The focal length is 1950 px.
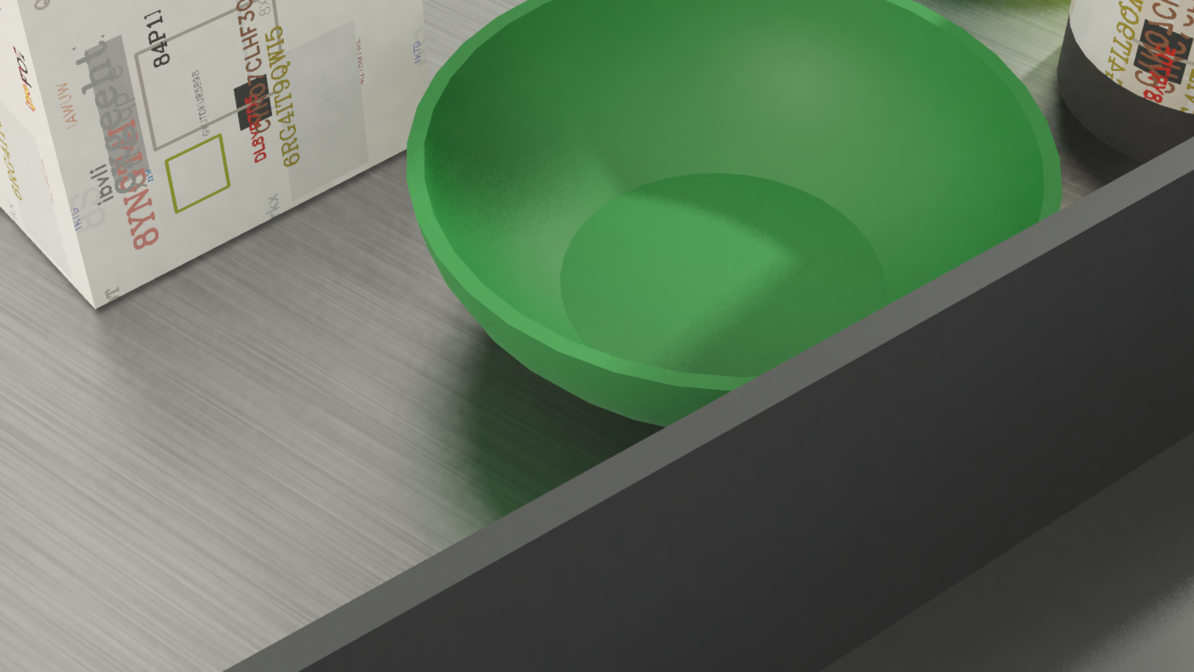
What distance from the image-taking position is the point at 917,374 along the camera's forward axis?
0.860ft

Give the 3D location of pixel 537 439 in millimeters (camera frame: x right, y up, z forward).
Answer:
(-10, -18, 338)

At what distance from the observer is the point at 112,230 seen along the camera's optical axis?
1.149 ft

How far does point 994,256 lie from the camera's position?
0.263 meters

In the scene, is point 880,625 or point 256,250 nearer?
point 880,625

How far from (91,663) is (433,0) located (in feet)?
0.584

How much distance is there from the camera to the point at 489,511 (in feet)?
1.074

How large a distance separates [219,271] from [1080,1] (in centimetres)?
17.7

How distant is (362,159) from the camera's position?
383 millimetres

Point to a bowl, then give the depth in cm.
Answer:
[713,182], 37.9 cm

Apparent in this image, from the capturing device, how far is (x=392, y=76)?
0.375 meters

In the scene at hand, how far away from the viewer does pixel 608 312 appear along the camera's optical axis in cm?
35.4

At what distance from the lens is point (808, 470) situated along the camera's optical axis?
0.260 meters

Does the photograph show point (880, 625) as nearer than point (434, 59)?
Yes

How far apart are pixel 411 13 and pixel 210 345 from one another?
0.073 meters

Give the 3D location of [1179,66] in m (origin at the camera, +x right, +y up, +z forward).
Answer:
(0.111, 0.051, 0.371)

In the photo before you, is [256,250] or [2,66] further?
[256,250]

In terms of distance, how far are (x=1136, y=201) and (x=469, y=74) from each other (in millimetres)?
133
